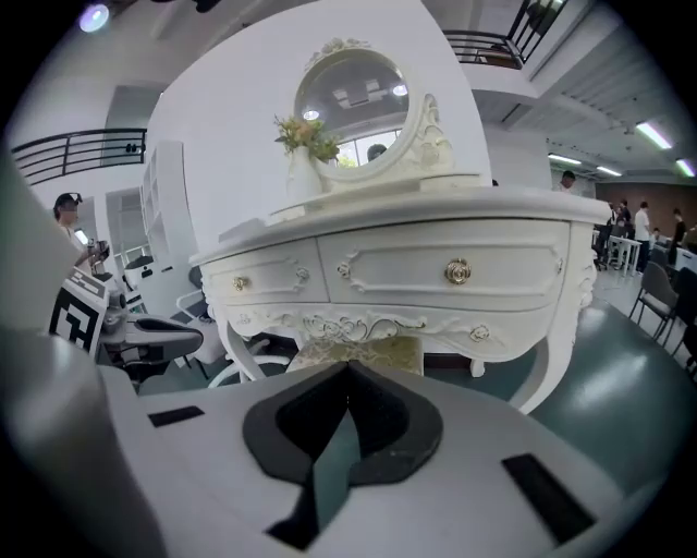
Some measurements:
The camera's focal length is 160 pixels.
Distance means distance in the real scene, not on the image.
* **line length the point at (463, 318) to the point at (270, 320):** 373 mm.
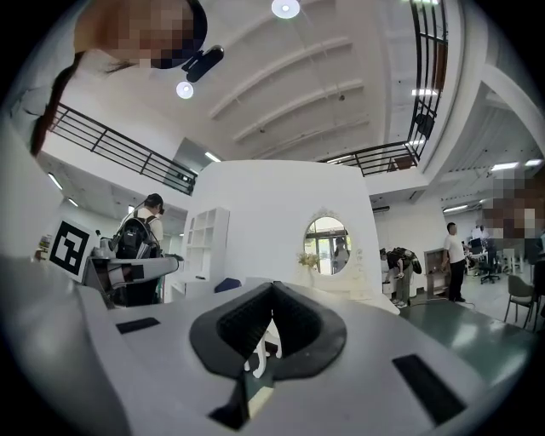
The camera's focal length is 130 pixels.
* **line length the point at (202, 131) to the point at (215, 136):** 550 mm.
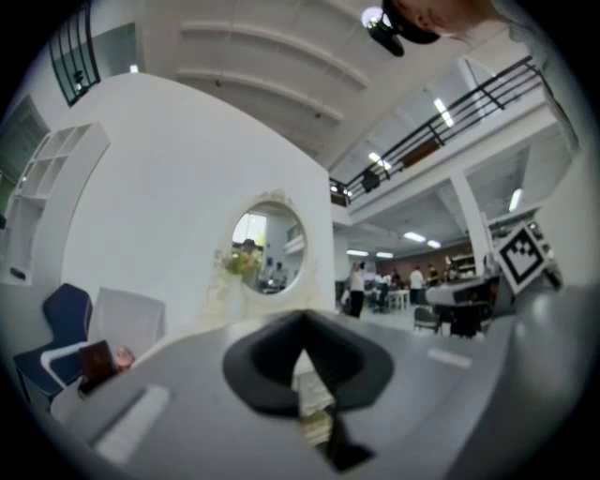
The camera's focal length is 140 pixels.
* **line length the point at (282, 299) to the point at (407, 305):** 5721 mm.
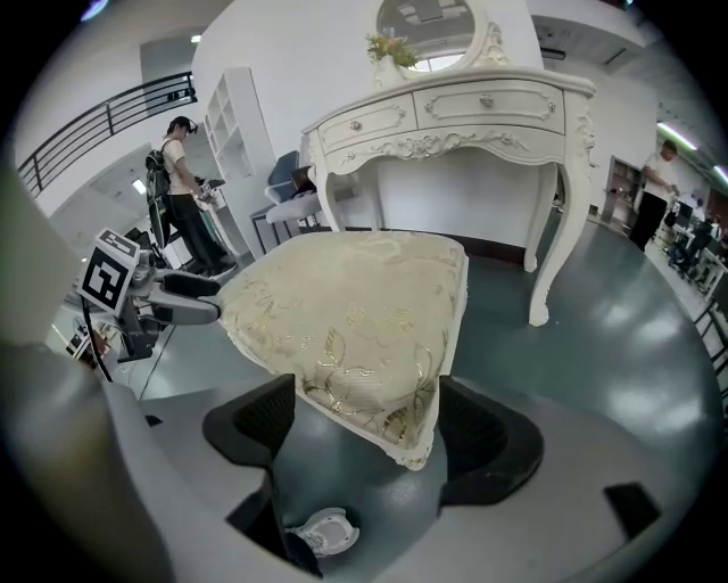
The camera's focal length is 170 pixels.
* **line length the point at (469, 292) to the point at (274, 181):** 1690 mm.
